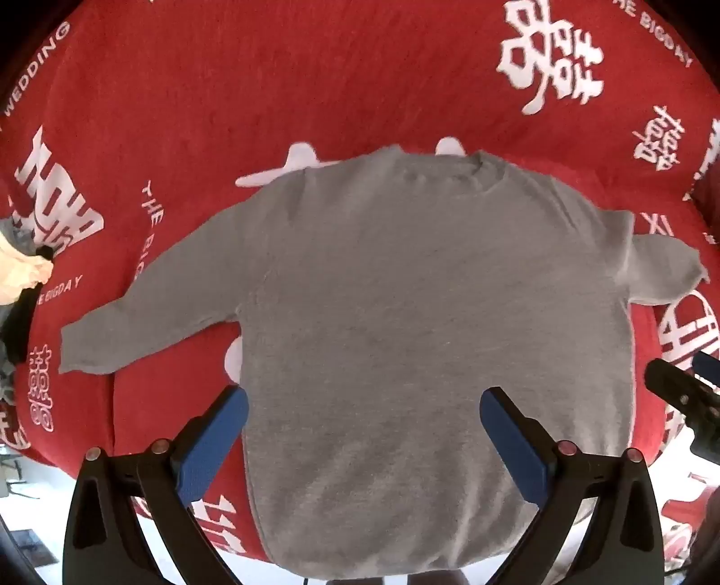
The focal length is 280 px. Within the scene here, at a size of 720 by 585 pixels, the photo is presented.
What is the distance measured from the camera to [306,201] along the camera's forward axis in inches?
10.52

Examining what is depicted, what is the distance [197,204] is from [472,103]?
0.359 meters

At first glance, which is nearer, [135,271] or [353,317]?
[353,317]

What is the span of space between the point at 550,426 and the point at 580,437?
1.57 inches

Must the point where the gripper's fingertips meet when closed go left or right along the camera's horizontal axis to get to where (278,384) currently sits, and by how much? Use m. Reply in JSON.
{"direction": "left", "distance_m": 0.067}

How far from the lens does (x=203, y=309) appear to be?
0.251 m

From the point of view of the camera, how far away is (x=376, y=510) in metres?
0.169

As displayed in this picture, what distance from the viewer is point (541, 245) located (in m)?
0.232

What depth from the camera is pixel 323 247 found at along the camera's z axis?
0.247 metres

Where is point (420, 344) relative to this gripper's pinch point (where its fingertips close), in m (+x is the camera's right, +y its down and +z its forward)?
(0.045, -0.005, 0.081)

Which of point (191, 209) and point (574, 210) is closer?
point (574, 210)

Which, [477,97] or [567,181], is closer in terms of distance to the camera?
[477,97]

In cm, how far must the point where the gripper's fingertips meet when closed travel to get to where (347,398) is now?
8.1

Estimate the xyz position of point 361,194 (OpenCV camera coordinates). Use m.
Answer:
(-0.001, -0.111, 0.258)

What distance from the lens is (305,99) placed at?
21.1 cm

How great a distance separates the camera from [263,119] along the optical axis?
8.94 inches

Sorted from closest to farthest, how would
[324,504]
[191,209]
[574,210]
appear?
[324,504] → [574,210] → [191,209]

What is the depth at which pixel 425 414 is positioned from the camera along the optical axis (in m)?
0.192

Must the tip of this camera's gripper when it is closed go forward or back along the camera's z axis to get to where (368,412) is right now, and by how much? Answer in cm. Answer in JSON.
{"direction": "forward", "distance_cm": 6.7}

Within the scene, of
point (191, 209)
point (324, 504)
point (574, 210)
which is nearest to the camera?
point (324, 504)

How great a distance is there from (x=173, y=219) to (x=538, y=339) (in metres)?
0.469

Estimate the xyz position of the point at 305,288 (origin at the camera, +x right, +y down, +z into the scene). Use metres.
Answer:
(-0.049, -0.015, 0.237)

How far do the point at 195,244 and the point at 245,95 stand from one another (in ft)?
0.607

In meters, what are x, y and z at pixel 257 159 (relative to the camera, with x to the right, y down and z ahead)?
(-0.123, -0.172, 0.277)

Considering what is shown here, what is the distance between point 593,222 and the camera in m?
0.236

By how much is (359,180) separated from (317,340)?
0.165 metres

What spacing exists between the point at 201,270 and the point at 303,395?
0.184m
